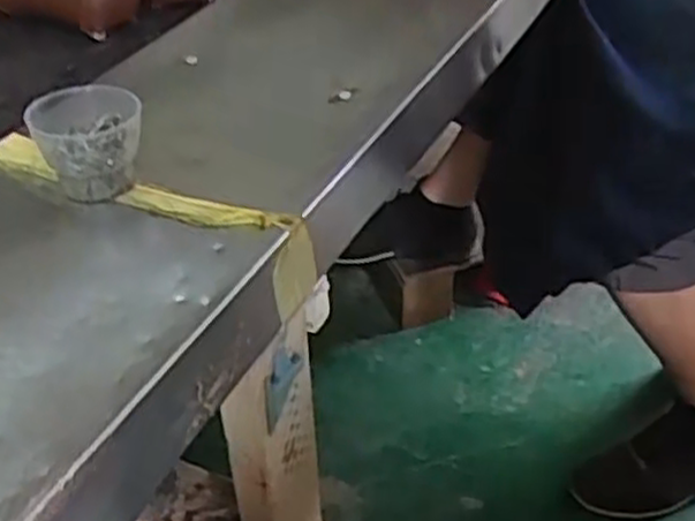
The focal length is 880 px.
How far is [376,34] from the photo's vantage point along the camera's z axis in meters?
0.876

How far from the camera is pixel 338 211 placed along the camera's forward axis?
102.4 centimetres

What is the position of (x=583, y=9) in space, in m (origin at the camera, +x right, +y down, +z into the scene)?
(0.270, -0.286, 0.997)

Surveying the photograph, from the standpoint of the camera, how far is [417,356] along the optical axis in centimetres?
139.4

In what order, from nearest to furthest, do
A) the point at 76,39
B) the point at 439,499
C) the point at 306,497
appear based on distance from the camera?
the point at 76,39, the point at 306,497, the point at 439,499

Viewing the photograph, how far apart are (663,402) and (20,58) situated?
97.9 centimetres

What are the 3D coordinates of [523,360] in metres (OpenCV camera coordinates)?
(0.274, 0.155, 1.361)

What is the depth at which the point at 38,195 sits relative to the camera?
540mm

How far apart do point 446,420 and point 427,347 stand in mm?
167

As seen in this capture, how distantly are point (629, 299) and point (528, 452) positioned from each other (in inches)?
11.02

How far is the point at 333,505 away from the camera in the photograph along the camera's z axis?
1.192 metres

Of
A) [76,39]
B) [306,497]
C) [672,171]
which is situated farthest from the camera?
[306,497]

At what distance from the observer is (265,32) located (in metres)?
0.895

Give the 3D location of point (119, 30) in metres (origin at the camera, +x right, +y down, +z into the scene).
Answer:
(-0.206, -0.208, 0.806)

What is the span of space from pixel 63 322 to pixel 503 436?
88.3cm

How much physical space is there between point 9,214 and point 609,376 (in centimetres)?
104.7

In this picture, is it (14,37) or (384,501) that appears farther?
(384,501)

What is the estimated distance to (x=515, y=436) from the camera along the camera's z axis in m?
1.221

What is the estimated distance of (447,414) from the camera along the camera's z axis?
4.199ft

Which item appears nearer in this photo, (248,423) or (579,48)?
(248,423)

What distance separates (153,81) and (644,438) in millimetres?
824

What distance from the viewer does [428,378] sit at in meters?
1.348
